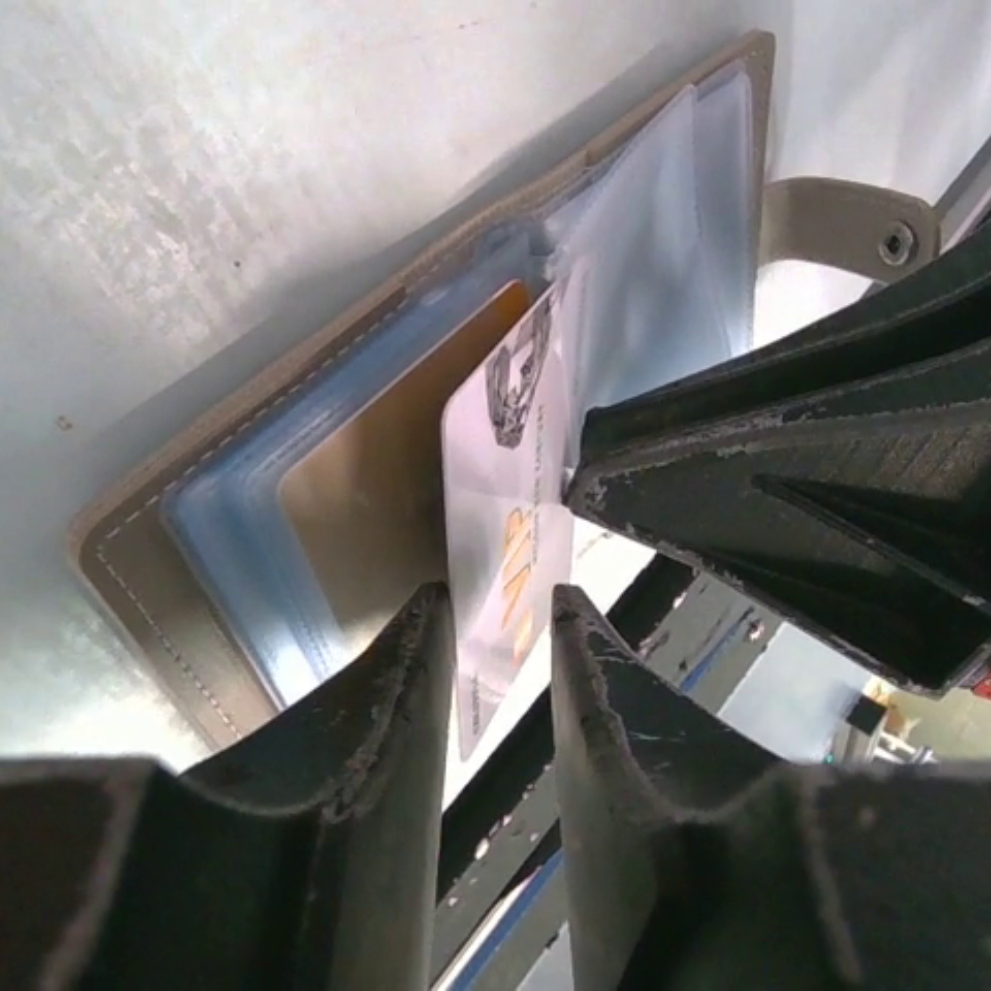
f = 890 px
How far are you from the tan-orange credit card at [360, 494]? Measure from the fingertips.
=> 30 millimeters.
